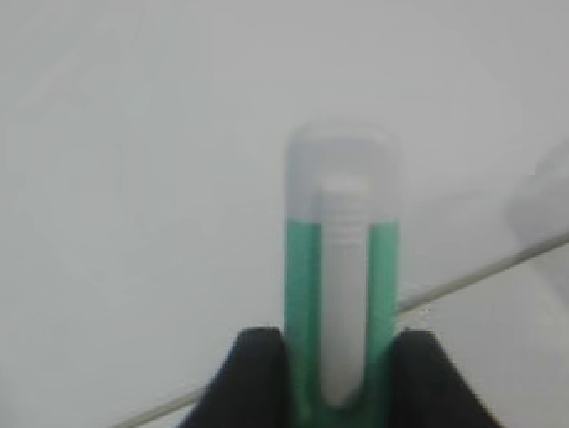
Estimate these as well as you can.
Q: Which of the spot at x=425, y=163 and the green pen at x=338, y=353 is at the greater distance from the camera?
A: The spot at x=425, y=163, by depth.
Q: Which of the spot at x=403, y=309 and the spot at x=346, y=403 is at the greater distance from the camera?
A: The spot at x=403, y=309, by depth.
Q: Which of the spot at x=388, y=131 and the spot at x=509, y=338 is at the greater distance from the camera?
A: The spot at x=388, y=131, by depth.
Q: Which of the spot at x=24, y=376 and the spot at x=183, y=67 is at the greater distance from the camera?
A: The spot at x=183, y=67, by depth.
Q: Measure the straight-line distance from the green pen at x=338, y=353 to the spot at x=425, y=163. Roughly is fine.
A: Just about 0.28 meters.
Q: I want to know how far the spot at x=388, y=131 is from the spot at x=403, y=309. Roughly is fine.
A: I get 0.10 meters.
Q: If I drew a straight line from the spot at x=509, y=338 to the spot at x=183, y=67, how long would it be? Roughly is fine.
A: That's roughly 0.21 meters.
